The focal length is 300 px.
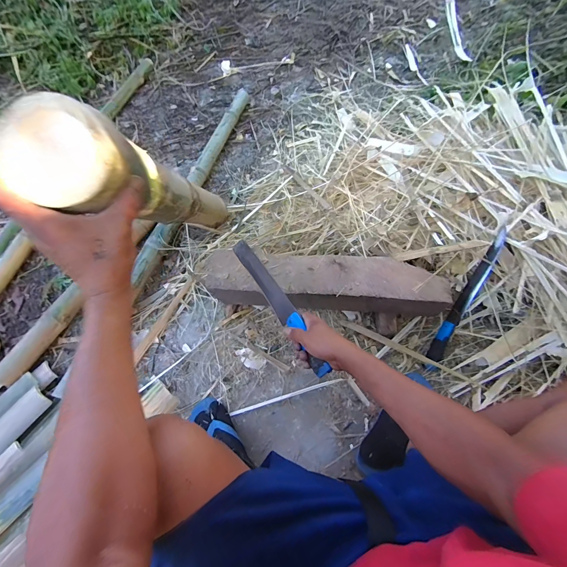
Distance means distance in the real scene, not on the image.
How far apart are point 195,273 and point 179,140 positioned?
63.5 centimetres

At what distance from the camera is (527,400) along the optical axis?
462mm

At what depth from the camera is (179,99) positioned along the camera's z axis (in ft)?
4.301

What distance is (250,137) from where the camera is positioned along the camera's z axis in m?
1.164

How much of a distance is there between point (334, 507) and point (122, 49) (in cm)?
191.0

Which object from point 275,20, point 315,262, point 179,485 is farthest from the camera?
point 275,20

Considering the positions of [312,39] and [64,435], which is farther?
[312,39]

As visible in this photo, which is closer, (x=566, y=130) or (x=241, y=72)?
(x=566, y=130)

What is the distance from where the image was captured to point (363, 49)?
1.454 m

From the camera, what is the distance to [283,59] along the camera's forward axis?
142.0 cm

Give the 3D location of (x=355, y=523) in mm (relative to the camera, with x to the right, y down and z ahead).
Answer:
(86, 288, 359)

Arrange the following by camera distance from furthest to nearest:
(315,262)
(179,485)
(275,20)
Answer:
1. (275,20)
2. (315,262)
3. (179,485)

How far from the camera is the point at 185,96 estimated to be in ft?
4.323

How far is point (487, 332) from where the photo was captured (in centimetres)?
80.2

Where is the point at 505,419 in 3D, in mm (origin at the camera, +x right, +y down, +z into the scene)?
(332, 203, 447)

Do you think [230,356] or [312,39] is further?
[312,39]

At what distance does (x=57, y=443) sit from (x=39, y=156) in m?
0.252

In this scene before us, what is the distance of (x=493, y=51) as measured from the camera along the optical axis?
1337 mm

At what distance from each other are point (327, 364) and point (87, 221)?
39.2 cm

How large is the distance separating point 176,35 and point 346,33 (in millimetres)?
857

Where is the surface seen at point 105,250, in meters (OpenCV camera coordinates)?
(-0.170, -0.031, 0.285)

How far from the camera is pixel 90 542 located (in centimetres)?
21.8

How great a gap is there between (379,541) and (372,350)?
0.486m
